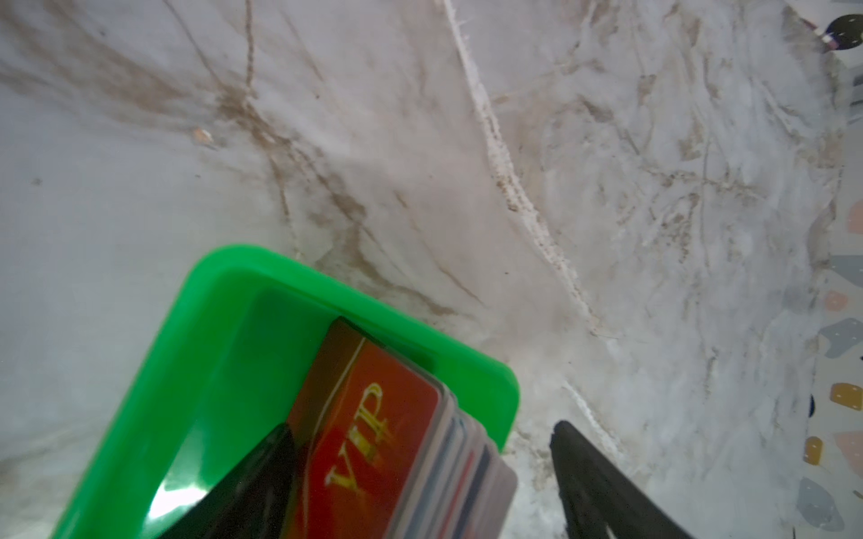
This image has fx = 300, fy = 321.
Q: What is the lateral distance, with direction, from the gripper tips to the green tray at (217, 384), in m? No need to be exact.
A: left 0.07
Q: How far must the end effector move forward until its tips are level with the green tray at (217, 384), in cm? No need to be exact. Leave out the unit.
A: 1
